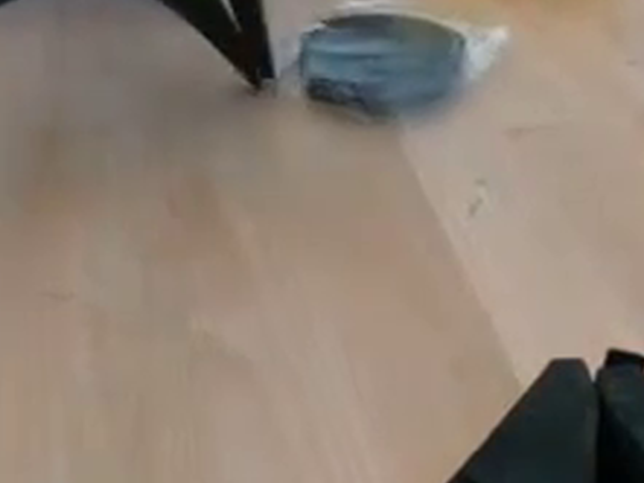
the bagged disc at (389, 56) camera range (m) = 0.449
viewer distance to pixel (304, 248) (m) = 0.340
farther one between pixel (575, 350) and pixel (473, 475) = pixel (575, 350)
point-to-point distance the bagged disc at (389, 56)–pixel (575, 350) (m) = 0.202
